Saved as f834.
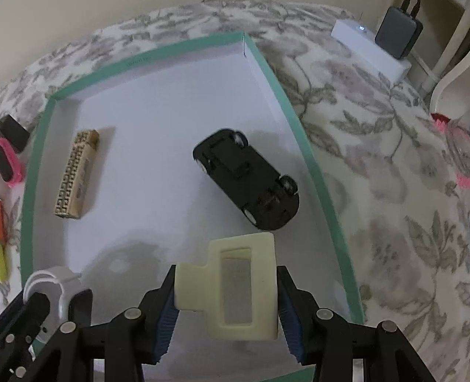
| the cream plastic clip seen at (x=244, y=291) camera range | 135 mm |
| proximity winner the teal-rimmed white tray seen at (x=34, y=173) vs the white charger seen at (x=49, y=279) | The white charger |
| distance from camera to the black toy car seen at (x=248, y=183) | 137 mm |
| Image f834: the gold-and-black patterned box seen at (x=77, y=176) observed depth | 154 mm |
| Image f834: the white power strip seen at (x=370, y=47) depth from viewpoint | 218 mm |
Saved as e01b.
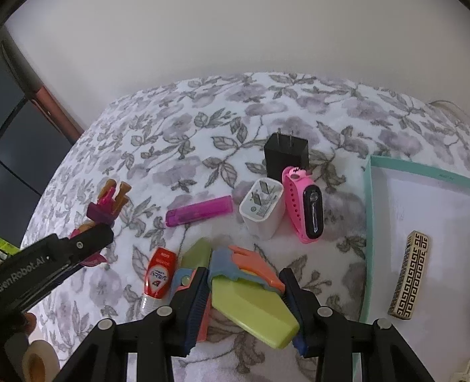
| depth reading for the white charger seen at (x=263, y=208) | 169 mm |
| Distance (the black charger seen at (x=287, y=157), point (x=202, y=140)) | 162 mm |
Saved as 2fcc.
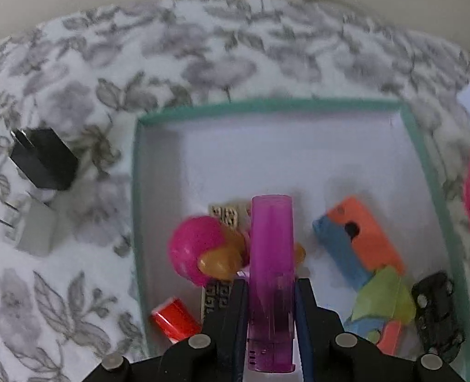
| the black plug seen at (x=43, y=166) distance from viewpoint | 177 mm |
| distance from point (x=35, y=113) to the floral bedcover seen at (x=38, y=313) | 199 mm |
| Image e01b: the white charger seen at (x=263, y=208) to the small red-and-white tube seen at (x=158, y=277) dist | 124 mm |
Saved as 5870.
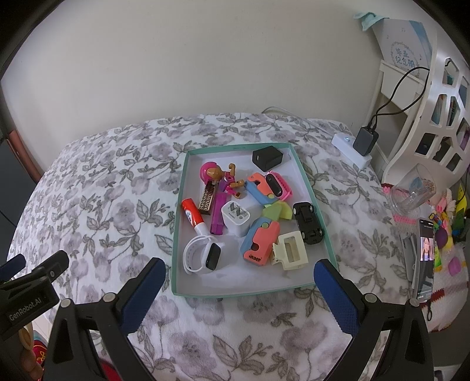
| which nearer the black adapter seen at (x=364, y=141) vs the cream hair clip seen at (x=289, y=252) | The cream hair clip |
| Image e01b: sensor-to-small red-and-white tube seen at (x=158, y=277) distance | 183 mm |
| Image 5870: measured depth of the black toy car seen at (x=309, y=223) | 271 mm |
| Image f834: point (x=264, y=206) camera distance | 131 mm |
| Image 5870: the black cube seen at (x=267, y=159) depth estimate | 352 mm |
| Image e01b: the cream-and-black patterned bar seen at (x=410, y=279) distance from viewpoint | 115 mm |
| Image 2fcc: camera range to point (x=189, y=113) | 211 mm |
